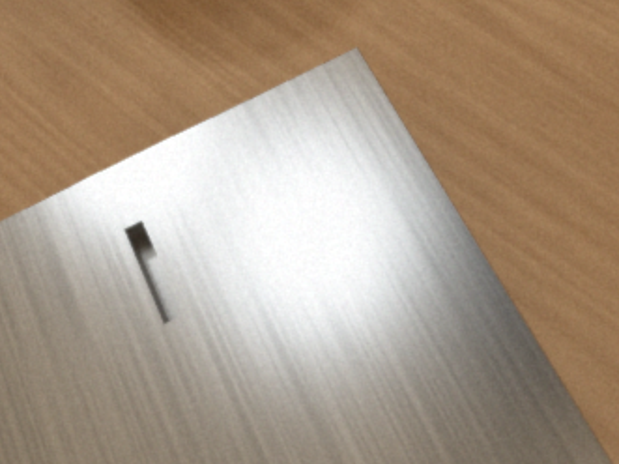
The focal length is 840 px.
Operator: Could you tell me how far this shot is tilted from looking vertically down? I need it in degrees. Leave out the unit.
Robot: 27
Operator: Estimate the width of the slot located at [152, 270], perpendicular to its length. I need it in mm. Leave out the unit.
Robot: 4
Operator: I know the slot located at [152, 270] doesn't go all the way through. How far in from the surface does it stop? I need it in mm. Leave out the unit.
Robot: 7
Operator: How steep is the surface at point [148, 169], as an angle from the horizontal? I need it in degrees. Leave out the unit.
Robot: 0
